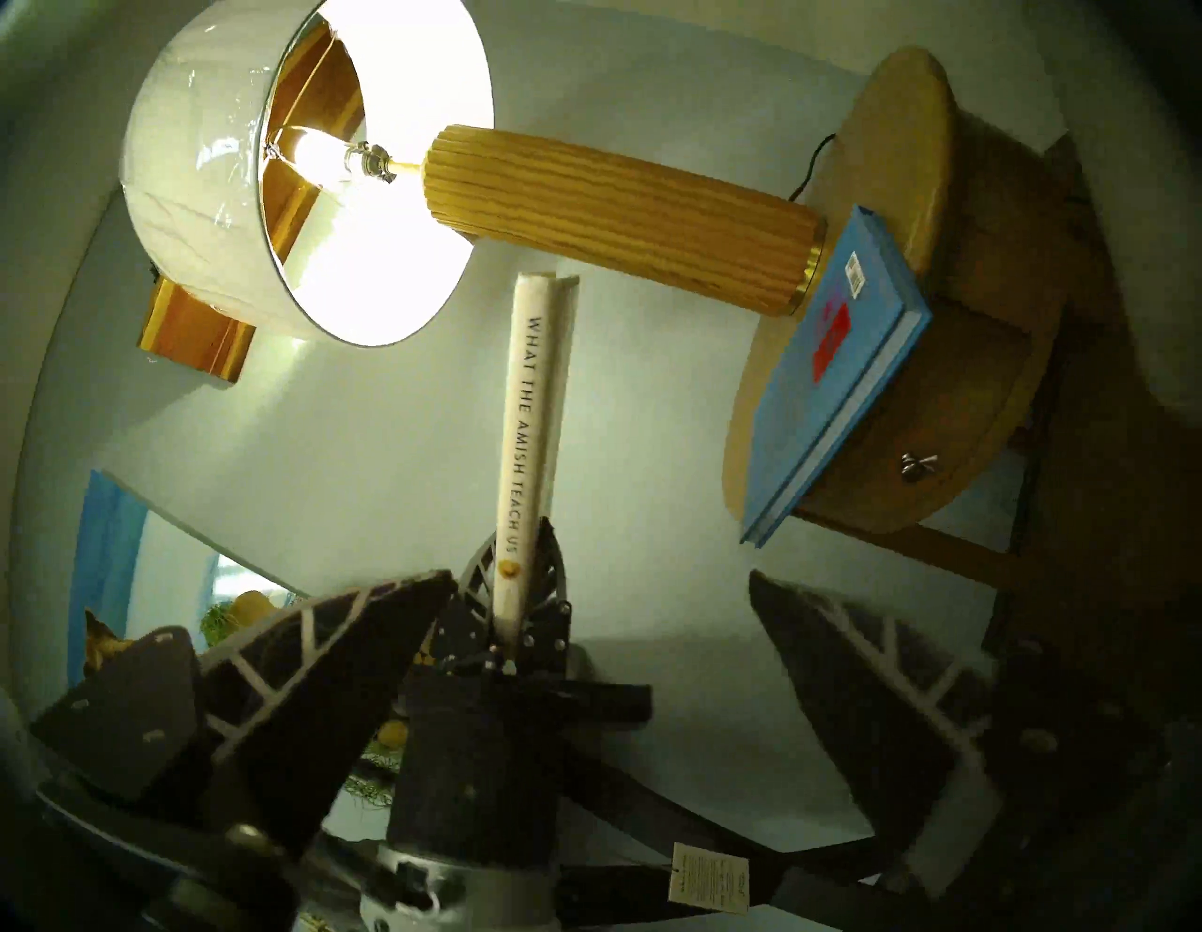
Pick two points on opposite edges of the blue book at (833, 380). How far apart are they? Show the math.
True span ≈ 20.8 cm
Edges: (755, 543), (898, 249)
Apparent span = √((898 - 755)² + (543 - 249)²) = 327 px
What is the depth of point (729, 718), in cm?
74.6
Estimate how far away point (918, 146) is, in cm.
24.1
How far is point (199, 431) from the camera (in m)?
0.874
